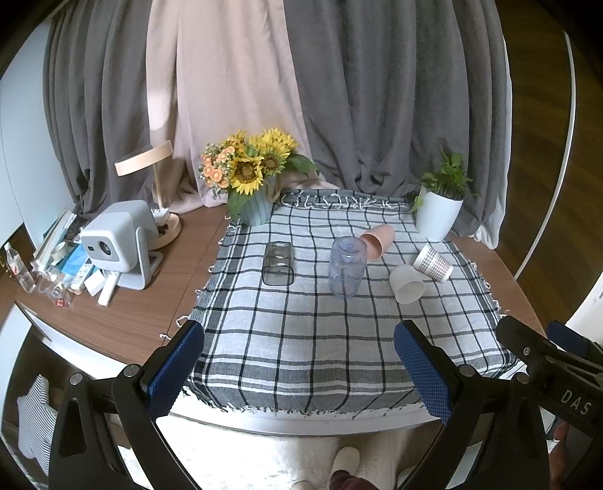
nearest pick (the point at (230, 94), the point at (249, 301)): The point at (249, 301)
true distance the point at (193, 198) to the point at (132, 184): 29.0 centimeters
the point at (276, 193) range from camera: 65.0 centimeters
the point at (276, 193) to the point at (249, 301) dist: 33.4 centimeters
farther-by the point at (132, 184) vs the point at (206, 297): 25.2 centimeters
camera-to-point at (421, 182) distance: 54.9 centimeters
